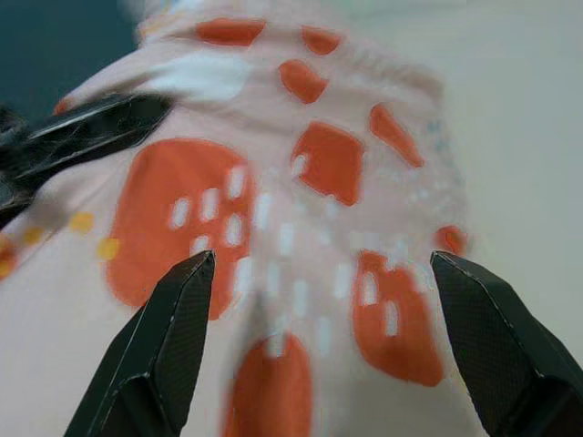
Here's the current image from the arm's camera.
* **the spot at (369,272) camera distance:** 16.8 centimetres.
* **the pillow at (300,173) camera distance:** 20.7 centimetres.
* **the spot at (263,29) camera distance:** 23.7 centimetres.
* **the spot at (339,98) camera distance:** 24.7 centimetres.
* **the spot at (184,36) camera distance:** 22.3 centimetres.
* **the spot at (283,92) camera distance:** 22.5 centimetres.
